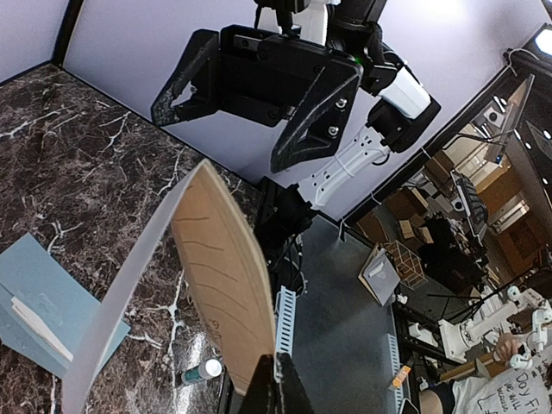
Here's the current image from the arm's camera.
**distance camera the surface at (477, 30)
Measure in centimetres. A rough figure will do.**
It's about 50 centimetres away.

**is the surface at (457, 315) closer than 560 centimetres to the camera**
Yep

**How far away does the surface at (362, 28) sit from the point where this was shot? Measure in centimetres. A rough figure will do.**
23 centimetres, roughly.

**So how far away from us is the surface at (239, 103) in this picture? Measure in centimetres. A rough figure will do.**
That's 22 centimetres.

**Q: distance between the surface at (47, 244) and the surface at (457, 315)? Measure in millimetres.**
Straight line: 3623 millimetres.

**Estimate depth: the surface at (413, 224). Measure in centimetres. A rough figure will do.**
Maybe 339 centimetres.

